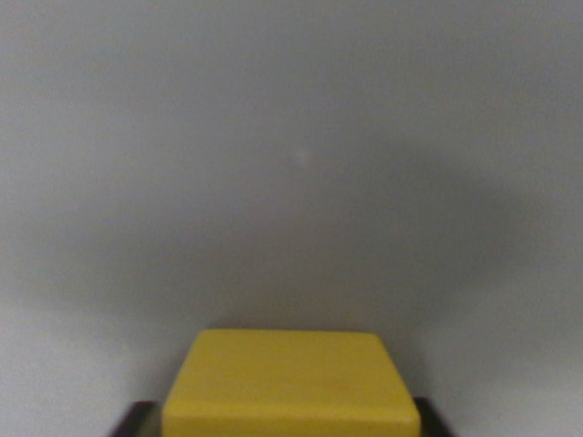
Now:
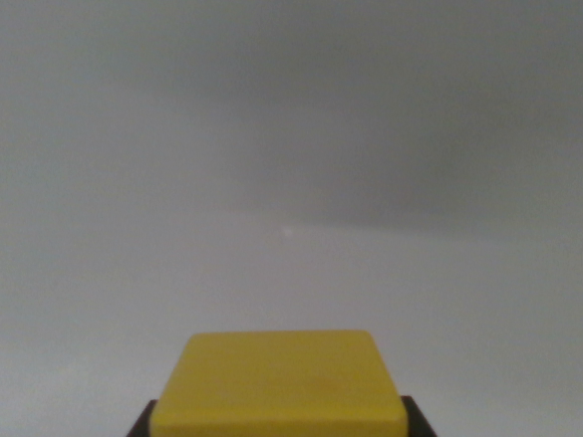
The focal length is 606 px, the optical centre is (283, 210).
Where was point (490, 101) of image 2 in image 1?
out of view
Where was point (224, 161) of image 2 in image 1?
[189, 28]
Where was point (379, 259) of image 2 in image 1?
[467, 210]
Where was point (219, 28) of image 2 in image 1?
out of view
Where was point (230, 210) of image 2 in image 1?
[200, 119]
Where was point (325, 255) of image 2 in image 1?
[370, 202]
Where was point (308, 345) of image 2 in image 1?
moved
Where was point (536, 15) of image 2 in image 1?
out of view
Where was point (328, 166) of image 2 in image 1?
[378, 38]
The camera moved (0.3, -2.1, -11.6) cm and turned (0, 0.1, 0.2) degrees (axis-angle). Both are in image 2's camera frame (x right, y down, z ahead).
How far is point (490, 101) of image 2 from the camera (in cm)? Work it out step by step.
In image 1: out of view, so can't triangulate
Estimated depth: about 25.5 cm
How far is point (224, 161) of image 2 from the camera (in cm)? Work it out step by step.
In image 1: (189, 28)
Lens distortion: small
Corrected for the turn = (189, 28) rotated by (0, -0.1, -0.2) degrees = (187, 28)
Disparity in y = 28 - 161 = -133 px
Pixels from centre = 28 - 210 = -182 px
Depth = (focal length * move down - pixels from centre * move ahead) / disparity = (606 * (-2.1) - (-182) * (-11.6)) / (-133) = (-1272.6 - 2111.2) / (-133) = -3383.8 / (-133) = 25.4 cm
